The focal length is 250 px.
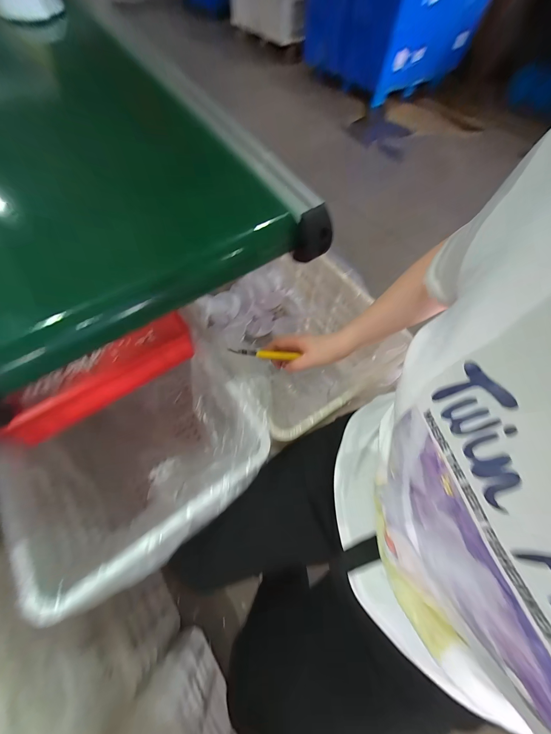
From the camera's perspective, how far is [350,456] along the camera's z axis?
1.134ft

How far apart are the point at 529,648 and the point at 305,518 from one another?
38.5 centimetres

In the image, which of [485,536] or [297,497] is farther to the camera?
[297,497]

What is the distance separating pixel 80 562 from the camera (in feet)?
1.409

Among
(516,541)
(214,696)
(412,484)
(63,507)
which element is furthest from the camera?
(214,696)

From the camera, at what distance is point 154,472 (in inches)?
26.16

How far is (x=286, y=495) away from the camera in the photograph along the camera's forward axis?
1.669 ft

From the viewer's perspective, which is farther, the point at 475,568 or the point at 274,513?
the point at 274,513

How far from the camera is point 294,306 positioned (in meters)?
0.807

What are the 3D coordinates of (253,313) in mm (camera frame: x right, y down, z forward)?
(-68, -165, 781)

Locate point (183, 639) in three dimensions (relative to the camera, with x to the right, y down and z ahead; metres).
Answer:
(-0.258, 0.765, 0.714)

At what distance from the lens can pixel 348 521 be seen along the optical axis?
307mm

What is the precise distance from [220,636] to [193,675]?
0.517ft

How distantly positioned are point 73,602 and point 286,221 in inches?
22.14

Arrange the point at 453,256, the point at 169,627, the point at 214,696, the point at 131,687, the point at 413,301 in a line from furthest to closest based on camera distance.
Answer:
the point at 169,627 > the point at 214,696 > the point at 131,687 > the point at 413,301 > the point at 453,256

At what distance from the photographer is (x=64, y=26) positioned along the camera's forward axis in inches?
19.51

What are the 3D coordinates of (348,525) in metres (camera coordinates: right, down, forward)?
(0.087, 0.189, 0.304)

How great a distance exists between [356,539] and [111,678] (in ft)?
1.855

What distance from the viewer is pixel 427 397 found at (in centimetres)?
18.7

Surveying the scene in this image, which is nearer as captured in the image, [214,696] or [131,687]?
[131,687]

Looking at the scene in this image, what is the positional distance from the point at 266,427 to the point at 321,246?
29.1cm

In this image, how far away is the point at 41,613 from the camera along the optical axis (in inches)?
12.33

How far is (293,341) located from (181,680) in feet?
2.595
